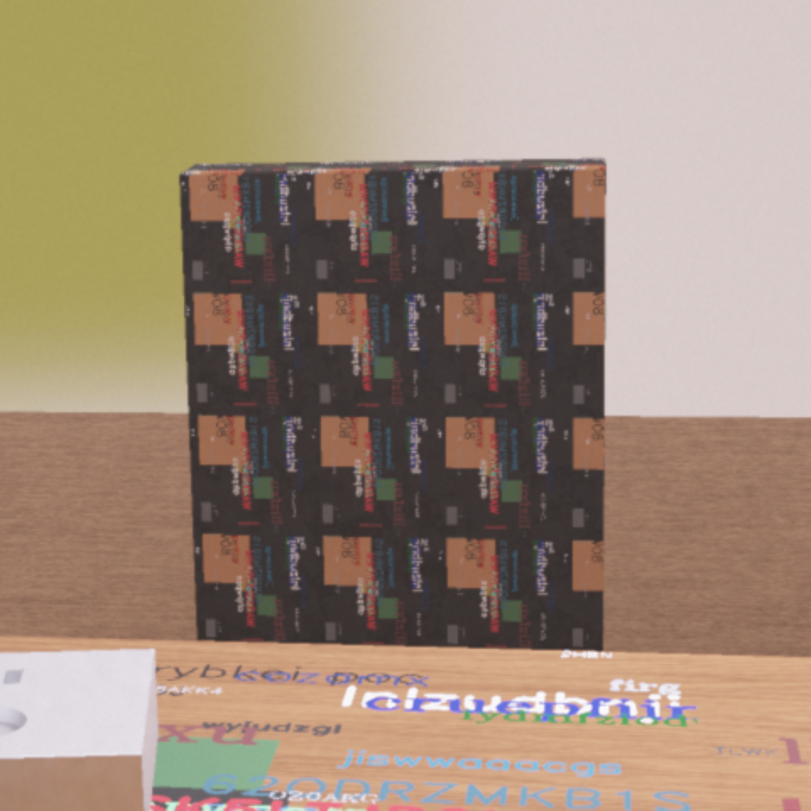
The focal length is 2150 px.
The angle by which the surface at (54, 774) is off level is 90°.
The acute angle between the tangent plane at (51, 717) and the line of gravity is 90°.
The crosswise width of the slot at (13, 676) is 7 mm.
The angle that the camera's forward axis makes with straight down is 77°.
